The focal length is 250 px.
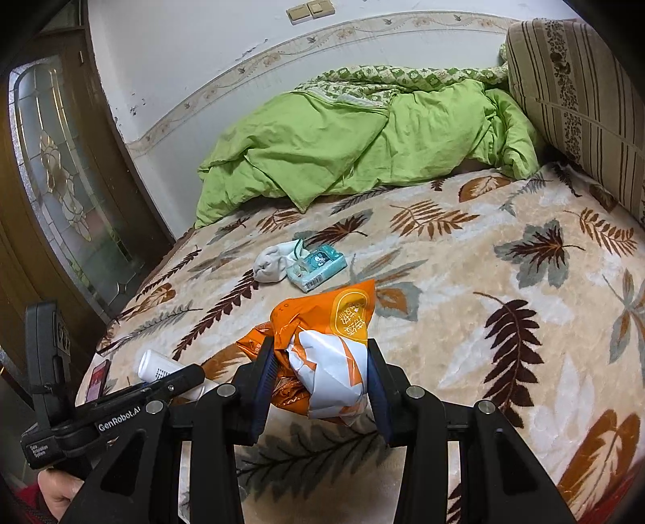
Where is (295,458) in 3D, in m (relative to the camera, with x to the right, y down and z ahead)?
(-0.018, 0.142, 0.158)

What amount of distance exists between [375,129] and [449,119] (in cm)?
19.0

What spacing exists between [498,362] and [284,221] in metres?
0.512

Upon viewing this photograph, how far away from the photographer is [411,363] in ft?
0.651

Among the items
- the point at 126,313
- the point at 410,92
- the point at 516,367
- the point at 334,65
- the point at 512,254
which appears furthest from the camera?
the point at 334,65

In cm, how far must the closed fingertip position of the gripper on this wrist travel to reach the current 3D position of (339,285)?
20.4

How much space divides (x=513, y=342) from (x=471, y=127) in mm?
533

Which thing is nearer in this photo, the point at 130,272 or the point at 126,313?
the point at 126,313

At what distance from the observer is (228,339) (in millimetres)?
308

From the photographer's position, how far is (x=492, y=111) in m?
0.420

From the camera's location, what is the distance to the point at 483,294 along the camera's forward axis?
22.3 cm

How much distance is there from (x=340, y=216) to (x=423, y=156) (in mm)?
258

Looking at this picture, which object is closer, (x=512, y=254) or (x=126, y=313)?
(x=512, y=254)

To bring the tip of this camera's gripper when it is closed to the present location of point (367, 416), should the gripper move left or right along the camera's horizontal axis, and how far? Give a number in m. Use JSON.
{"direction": "right", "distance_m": 0.038}

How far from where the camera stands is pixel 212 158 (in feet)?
2.378

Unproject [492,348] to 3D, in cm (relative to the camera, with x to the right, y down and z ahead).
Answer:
(15.3, 6.1, 17.1)

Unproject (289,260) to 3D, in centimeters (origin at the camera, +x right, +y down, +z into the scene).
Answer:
(-4.4, -2.9, 38.4)

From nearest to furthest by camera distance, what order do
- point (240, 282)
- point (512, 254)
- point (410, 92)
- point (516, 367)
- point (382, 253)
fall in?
point (516, 367)
point (512, 254)
point (382, 253)
point (240, 282)
point (410, 92)

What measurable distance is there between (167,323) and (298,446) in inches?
13.68

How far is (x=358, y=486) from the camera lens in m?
0.127

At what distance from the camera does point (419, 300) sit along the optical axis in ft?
0.842

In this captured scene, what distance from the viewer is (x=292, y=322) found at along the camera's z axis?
0.357 feet

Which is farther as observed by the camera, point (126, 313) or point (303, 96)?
point (303, 96)

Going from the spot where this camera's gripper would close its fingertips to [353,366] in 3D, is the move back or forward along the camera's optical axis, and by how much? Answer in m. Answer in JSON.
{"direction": "back", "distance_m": 0.031}

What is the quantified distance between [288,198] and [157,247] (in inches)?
30.46

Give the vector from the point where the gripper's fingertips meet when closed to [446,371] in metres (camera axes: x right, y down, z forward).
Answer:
(0.106, 0.041, 0.048)

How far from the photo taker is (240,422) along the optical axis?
6.7cm
